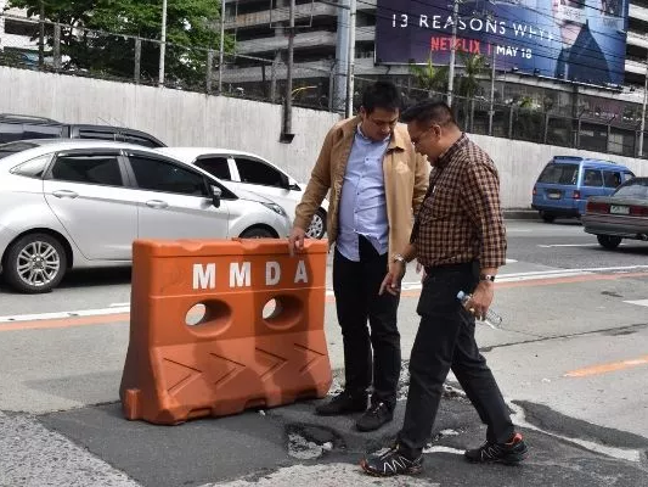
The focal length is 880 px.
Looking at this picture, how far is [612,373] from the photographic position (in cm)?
682

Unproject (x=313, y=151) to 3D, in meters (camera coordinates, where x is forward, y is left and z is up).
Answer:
(26.41, 0.33, 2.75)

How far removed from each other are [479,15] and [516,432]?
6914cm

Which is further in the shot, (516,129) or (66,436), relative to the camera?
(516,129)

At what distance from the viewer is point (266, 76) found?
26.1 meters

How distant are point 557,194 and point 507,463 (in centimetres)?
2249

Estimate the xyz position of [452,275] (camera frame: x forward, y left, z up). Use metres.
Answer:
(4.10, -0.60, -0.15)

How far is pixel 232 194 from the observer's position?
1046 centimetres

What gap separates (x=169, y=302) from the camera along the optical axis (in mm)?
4752

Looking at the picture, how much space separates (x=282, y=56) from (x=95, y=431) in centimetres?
7702

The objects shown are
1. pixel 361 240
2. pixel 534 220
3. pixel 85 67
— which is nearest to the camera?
pixel 361 240

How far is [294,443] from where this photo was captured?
474cm

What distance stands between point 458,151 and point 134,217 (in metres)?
6.05

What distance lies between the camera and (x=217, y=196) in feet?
33.1

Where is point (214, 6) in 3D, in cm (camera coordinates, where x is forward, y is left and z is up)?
(4935, 611, 1321)

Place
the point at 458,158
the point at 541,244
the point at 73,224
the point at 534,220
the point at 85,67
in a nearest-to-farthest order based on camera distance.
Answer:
1. the point at 458,158
2. the point at 73,224
3. the point at 541,244
4. the point at 85,67
5. the point at 534,220

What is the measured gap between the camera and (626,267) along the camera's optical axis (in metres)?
14.3

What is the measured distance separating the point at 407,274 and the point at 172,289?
7344mm

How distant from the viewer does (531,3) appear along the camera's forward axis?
73.4 metres

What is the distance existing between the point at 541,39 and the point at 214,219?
69.4 meters

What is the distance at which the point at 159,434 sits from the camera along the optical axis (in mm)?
4659

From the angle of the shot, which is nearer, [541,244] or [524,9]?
[541,244]

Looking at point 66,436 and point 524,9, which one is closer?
point 66,436
